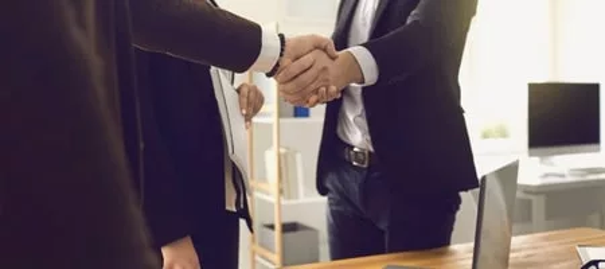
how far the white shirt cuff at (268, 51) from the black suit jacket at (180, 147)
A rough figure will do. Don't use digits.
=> one foot
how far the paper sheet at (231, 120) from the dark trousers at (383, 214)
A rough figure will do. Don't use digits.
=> two feet
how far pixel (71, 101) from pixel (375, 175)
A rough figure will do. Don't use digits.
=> five feet
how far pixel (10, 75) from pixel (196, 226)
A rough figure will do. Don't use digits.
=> four feet
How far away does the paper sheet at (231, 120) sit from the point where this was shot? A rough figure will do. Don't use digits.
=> nine feet
